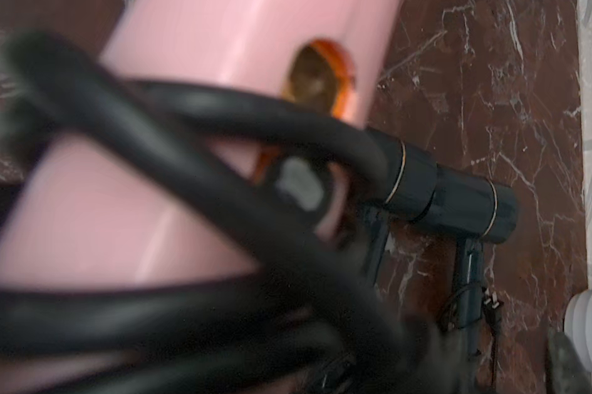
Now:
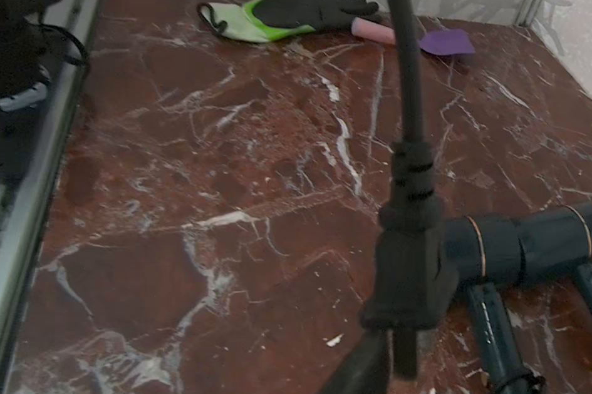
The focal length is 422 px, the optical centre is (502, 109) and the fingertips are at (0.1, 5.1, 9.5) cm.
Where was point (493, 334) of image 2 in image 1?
[366, 251]
